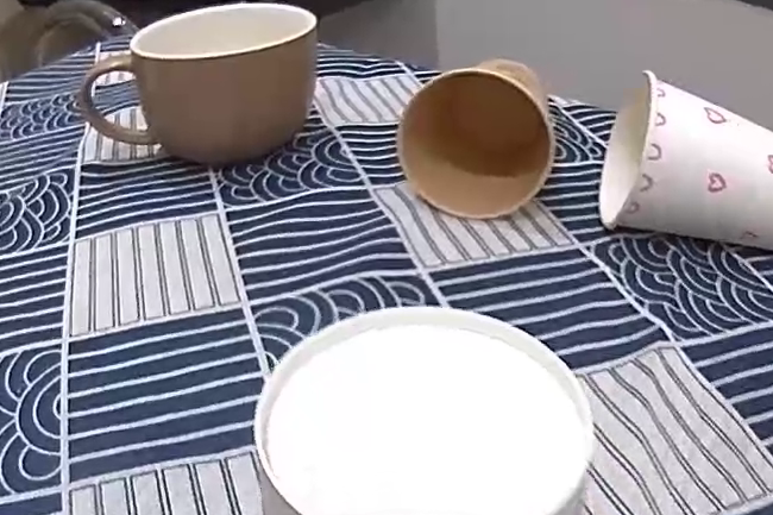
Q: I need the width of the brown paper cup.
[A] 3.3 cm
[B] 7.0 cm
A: [B]
